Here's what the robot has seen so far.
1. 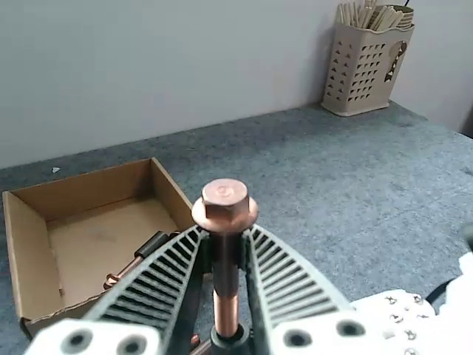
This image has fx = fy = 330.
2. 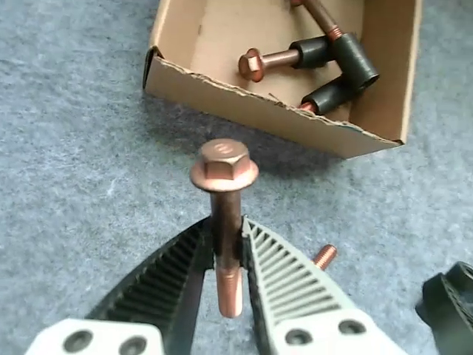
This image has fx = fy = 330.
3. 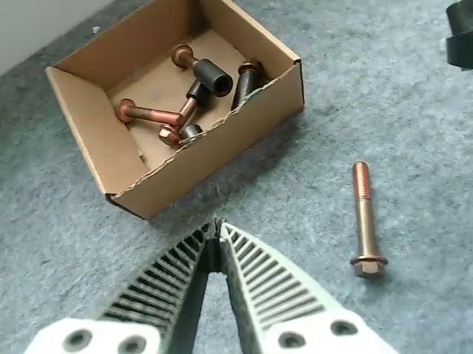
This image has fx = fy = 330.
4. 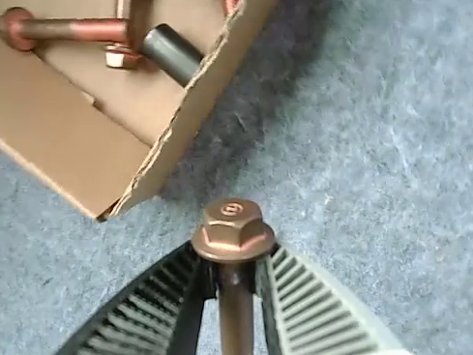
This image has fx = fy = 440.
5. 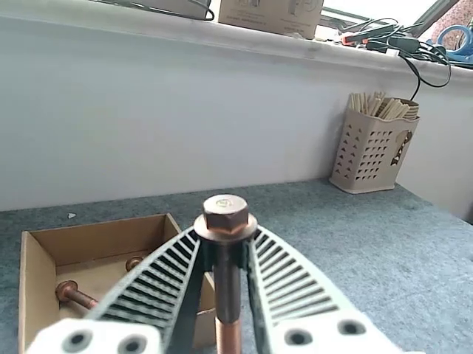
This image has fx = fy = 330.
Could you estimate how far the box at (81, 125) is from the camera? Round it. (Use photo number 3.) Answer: 0.24 meters
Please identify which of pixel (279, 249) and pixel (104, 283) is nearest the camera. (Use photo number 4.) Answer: Pixel (279, 249)
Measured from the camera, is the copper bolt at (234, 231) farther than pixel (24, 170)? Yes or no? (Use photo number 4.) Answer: No
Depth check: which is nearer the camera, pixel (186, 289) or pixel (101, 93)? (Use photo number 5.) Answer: Pixel (186, 289)
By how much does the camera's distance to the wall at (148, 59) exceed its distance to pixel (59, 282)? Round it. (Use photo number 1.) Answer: 0.16 meters
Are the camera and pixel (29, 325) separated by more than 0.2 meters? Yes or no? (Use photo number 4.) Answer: Yes
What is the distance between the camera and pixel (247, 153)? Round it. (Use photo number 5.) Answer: 0.59 meters
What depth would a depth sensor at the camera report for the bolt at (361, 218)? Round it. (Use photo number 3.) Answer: 0.20 meters
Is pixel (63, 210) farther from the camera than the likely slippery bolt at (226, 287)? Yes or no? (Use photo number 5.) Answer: Yes
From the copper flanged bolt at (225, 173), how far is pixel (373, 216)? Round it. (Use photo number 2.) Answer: 0.19 meters
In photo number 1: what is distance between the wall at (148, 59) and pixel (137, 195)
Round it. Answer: 0.19 meters
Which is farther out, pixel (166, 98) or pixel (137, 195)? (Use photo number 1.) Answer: Pixel (166, 98)
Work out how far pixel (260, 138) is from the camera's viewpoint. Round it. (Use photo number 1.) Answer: 0.55 meters
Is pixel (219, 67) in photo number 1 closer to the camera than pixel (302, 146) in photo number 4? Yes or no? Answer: No
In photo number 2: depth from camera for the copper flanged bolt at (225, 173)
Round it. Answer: 0.09 meters
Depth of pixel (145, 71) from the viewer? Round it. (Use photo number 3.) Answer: 0.32 meters
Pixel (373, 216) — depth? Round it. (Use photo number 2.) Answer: 0.25 meters
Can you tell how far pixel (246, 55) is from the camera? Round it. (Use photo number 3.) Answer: 0.29 meters
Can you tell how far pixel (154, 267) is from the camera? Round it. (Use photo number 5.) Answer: 0.10 meters
